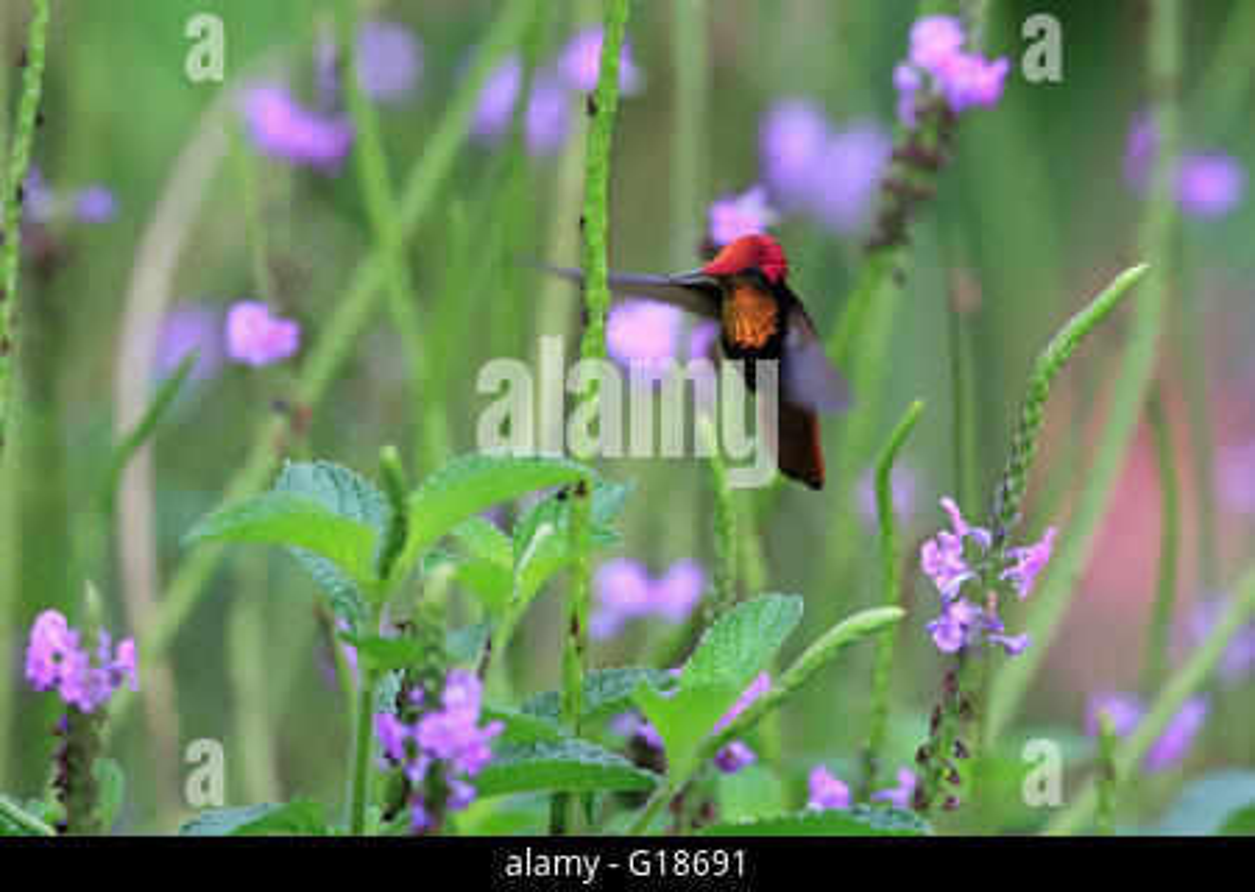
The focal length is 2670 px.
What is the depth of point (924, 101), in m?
0.89
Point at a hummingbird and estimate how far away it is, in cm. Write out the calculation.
Position in the image: (757, 338)
Endpoints: (701, 268), (821, 486)
Size in the image = sqrt((821 - 701)^2 + (486 - 268)^2) = 249 px
Actual size ≈ 7.9 cm
Depth = focal length * actual size / size in the image = 2670 * 7.9 / 249 = 84.7 cm
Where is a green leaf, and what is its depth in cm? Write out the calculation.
Position in the image: (829, 823)
Endpoints: (698, 832), (921, 820)
Size in the image = sqrt((921 - 698)^2 + (832 - 820)^2) = 223 px
Actual size ≈ 5.5 cm
Depth = focal length * actual size / size in the image = 2670 * 5.5 / 223 = 65.9 cm
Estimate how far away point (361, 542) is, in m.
0.65
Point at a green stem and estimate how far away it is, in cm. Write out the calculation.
Position in the image: (885, 603)
Endpoints: (865, 795), (916, 400)
Size in the image = sqrt((916 - 865)^2 + (795 - 400)^2) = 398 px
Actual size ≈ 11.8 cm
Depth = focal length * actual size / size in the image = 2670 * 11.8 / 398 = 79.2 cm
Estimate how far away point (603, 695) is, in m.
0.70
